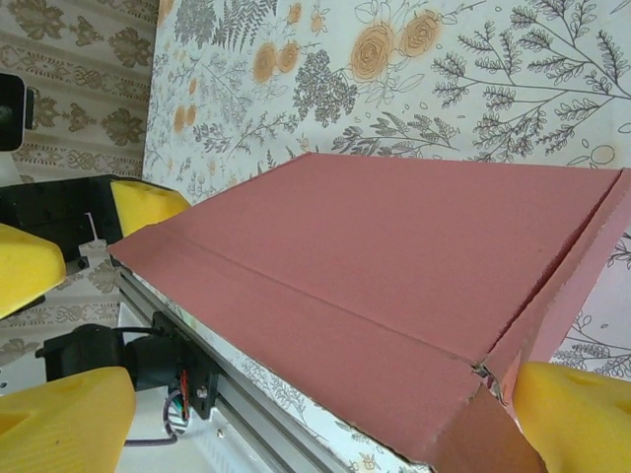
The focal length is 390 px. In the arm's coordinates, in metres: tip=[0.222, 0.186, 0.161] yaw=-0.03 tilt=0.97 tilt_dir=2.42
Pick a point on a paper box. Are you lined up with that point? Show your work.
Paper box: pixel (395, 285)
Going straight down, the gripper lands at: (323, 382)
Error right in the image ≈ 0.002 m
Error up in the image ≈ 0.023 m
Image right, in the arm's axes = (cos(yaw), sin(yaw)) = (cos(-0.03), sin(-0.03)) = (1.000, -0.030)
Image up, in the arm's axes = (-sin(yaw), cos(yaw)) = (0.030, 1.000)
Move = error right * image right + error up * image up = 0.002 * (1.000, -0.030) + 0.023 * (0.030, 1.000) = (0.003, 0.023) m
Goal = tip + move = (0.222, 0.186) + (0.003, 0.023) = (0.225, 0.209) m
Distance to move = sqrt(0.003^2 + 0.023^2) = 0.023 m
Lined up (within 0.02 m)? 0.023 >= 0.02, so no
